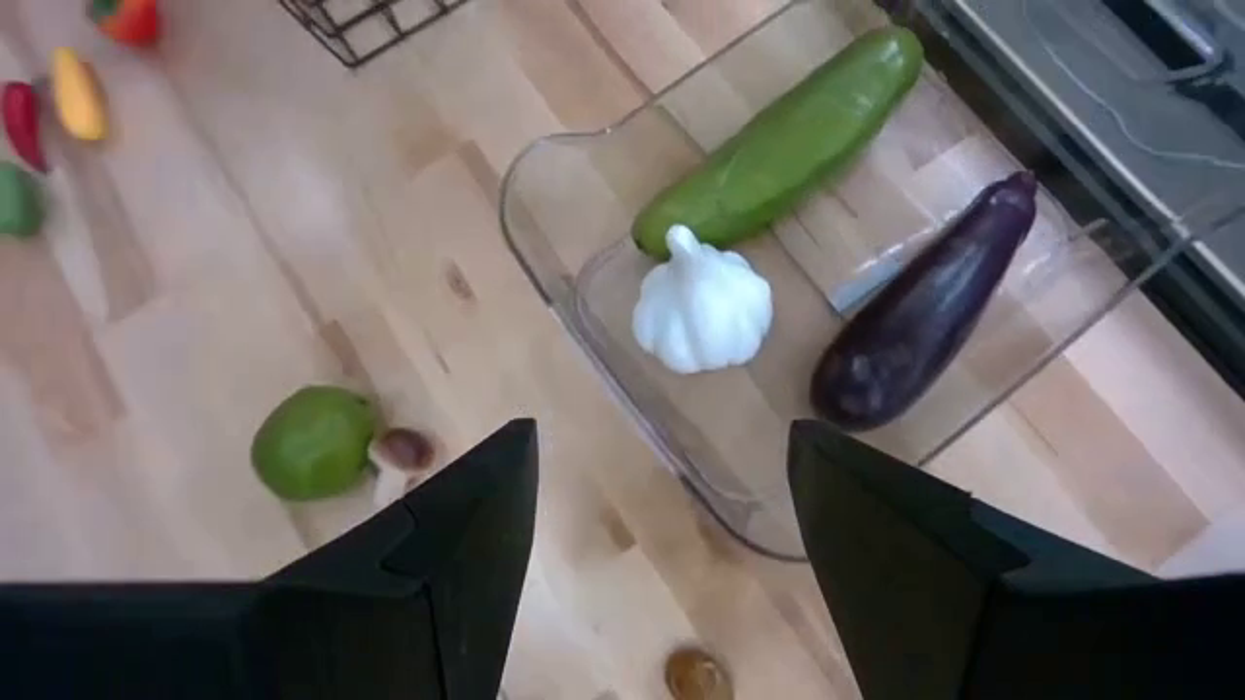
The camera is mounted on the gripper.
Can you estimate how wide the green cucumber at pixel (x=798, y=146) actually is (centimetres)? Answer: roughly 4.2 centimetres
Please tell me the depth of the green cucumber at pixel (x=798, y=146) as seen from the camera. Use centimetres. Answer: Around 28.2 centimetres.
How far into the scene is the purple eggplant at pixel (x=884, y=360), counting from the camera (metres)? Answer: Approximately 0.265 metres.
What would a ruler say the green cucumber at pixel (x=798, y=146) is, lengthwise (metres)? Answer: It's 0.158 metres long.
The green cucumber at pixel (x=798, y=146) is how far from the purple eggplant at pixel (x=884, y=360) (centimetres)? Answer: It's about 10.2 centimetres.
